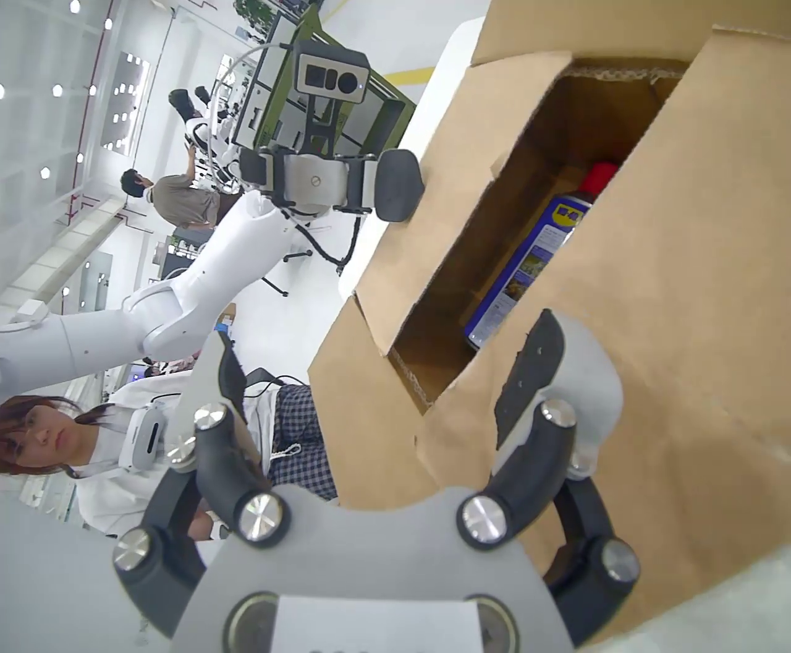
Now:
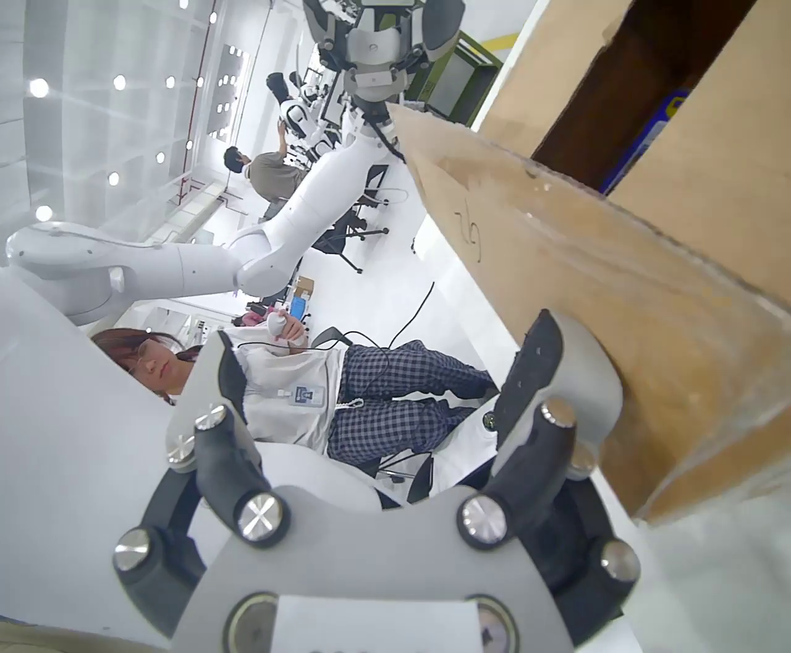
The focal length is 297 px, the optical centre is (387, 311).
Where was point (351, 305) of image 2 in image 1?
[278, 330]
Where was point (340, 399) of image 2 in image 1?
[275, 448]
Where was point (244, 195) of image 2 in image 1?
[147, 212]
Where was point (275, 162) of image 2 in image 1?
[182, 184]
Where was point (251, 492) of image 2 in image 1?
on the gripper
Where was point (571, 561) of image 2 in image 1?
on the gripper
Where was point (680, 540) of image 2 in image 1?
hidden
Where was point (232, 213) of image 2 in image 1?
[133, 231]
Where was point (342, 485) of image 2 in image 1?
hidden
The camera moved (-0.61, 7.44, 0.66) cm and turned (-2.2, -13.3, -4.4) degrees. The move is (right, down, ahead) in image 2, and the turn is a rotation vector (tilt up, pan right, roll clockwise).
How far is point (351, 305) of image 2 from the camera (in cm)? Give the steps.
In image 1: (278, 330)
Lens distortion: small
With the camera's turn undone = (278, 330) rotated by (2.2, 13.3, 4.4) degrees = (351, 312)
Shift in y = 312 − 305 = 7 px, too small to triangulate
Depth ≈ 285.8 cm
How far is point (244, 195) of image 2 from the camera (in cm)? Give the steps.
In image 1: (147, 212)
Lens distortion: too large to triangulate
Depth ≈ 586.0 cm
